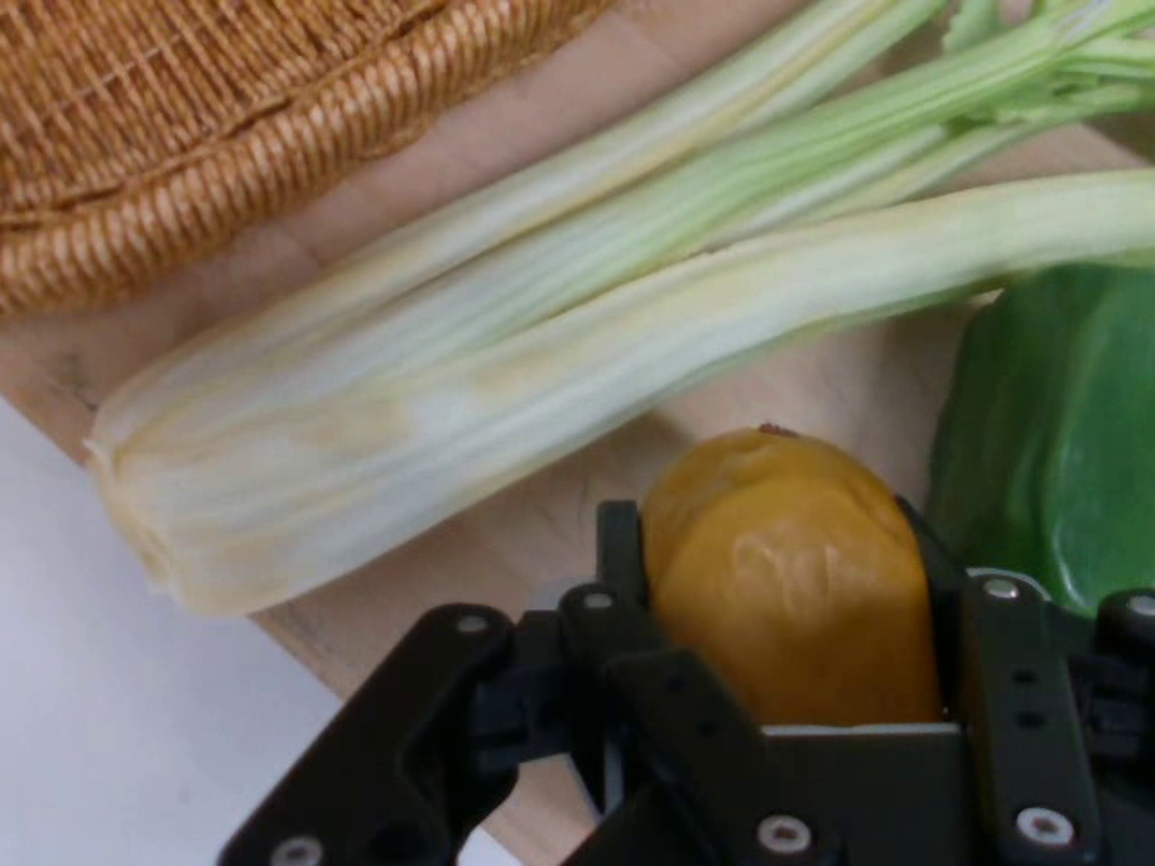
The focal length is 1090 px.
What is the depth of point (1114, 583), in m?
0.196
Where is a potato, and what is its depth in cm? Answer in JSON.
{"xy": [794, 578], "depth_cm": 15.5}
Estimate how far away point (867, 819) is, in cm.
10.3
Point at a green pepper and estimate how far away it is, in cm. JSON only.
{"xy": [1054, 433], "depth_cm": 20.4}
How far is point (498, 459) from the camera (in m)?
0.217
